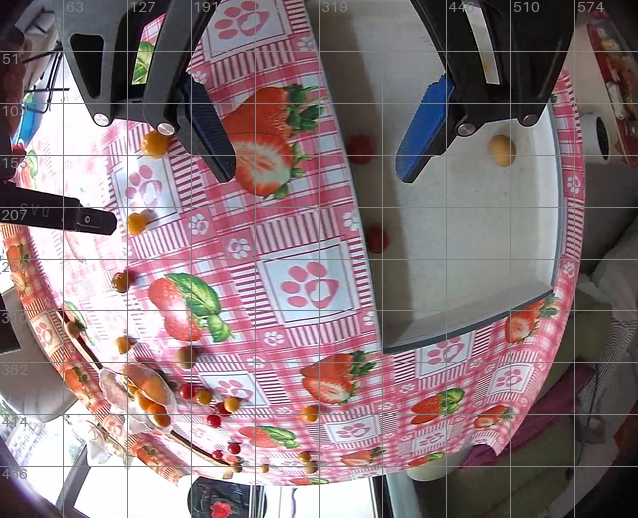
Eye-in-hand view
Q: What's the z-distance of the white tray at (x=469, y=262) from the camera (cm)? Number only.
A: 19.7
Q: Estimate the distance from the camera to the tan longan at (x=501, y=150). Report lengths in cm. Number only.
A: 14.3
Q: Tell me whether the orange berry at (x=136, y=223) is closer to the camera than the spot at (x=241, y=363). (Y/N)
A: Y
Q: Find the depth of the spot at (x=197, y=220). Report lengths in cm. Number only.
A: 18.9
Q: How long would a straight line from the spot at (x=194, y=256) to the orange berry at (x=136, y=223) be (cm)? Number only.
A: 6.4
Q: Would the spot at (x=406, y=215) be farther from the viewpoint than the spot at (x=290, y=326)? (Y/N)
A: N
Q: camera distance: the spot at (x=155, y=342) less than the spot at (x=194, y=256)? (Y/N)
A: N
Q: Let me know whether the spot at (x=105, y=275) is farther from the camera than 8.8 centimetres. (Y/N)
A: Y
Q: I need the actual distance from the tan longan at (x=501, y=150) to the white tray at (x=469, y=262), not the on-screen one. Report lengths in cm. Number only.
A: 10.5
